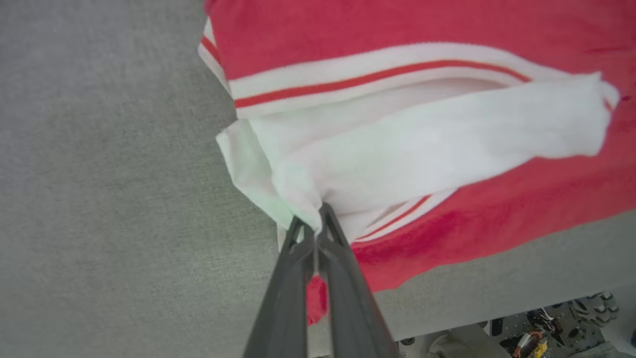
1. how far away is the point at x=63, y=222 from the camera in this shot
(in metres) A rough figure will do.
roughly 0.15 metres
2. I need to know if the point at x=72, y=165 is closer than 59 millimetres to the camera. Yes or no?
no
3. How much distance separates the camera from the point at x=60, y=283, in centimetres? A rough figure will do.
roughly 16 centimetres
